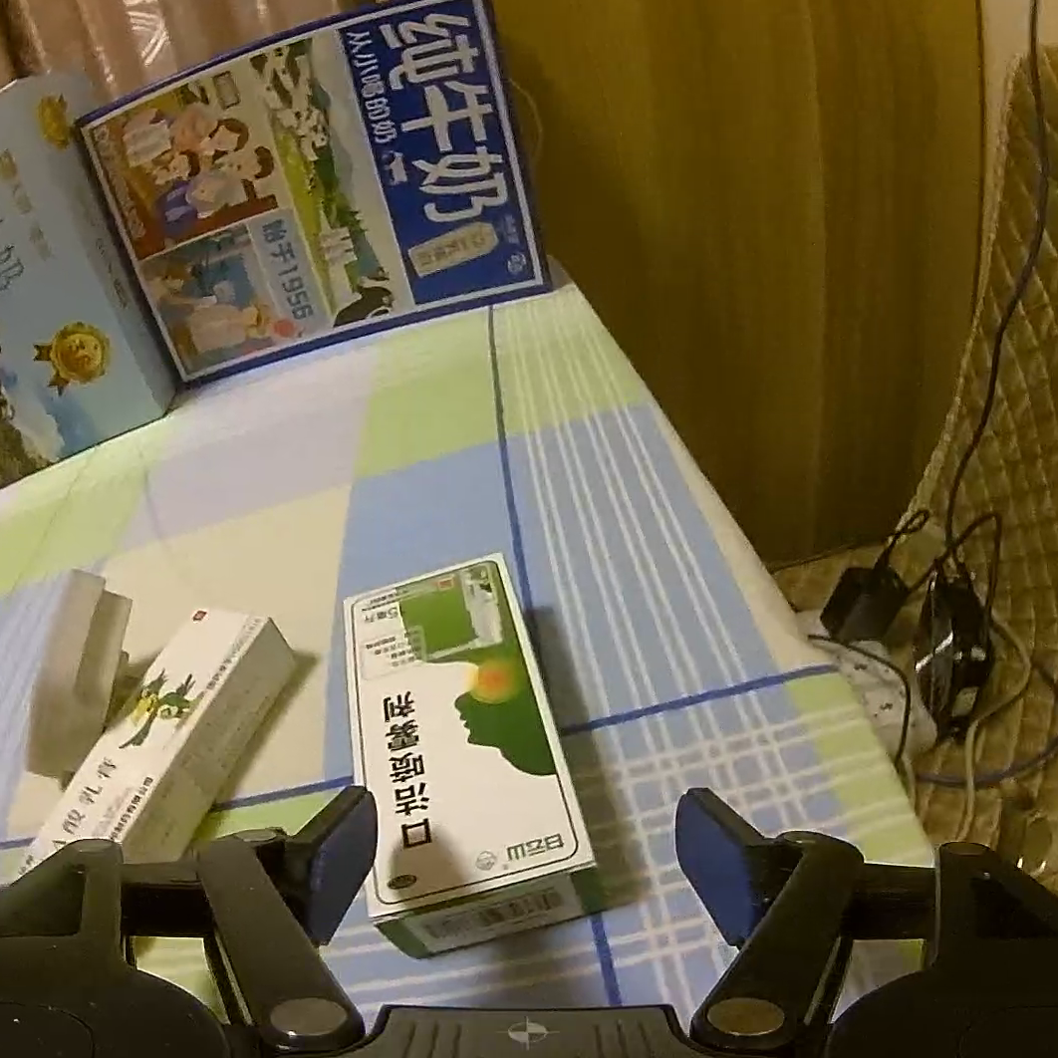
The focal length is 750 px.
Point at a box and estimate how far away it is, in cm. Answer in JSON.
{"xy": [486, 854], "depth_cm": 15.3}
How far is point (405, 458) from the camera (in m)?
0.355
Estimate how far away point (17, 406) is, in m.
0.426
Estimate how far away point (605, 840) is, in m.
0.198
